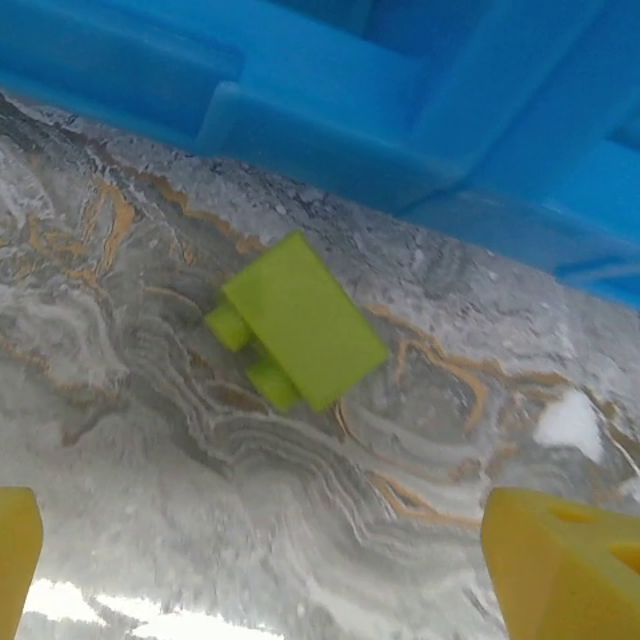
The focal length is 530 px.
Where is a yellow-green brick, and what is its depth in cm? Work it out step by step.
Location: (294, 323)
Edge pixels: (246, 268), (342, 394)
Apparent size = √((342 - 246)² + (394 - 268)²) = 158 px
True size ≈ 3.1 cm
Depth = focal length × true size / apparent size = 530 × 3.1 / 158 = 10.4 cm
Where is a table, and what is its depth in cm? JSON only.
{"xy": [7, 347], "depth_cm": 12.4}
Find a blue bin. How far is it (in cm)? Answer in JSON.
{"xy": [354, 107], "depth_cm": 7.8}
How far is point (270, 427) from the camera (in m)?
0.133
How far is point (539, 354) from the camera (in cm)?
14.3
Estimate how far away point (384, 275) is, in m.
0.137
